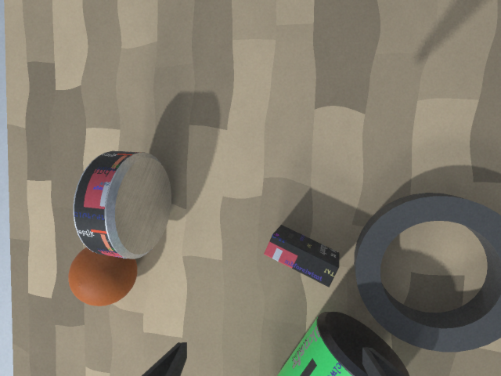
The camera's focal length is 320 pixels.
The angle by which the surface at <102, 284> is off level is 37 deg.
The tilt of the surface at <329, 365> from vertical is 53 deg.
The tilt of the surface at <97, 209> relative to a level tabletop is 3 deg.
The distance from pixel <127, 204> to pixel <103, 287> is 84 millimeters.
